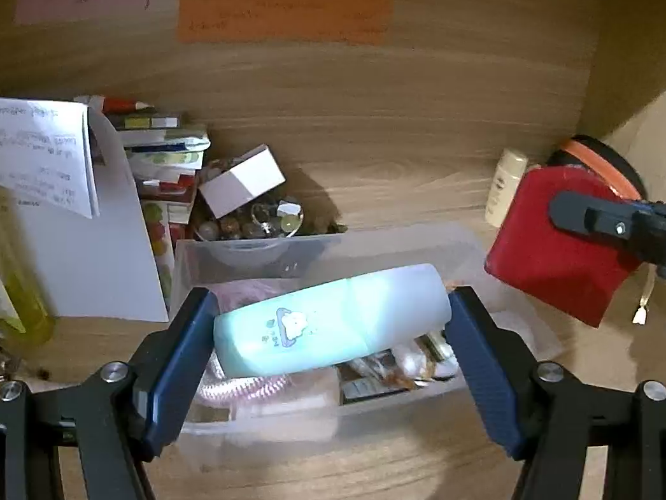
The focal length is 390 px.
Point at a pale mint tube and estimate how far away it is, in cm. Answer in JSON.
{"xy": [345, 320], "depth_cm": 10.4}
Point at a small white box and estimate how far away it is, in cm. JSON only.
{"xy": [256, 173], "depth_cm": 34.0}
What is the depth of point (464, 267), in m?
0.350
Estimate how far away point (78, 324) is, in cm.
29.2
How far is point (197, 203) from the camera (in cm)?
34.5
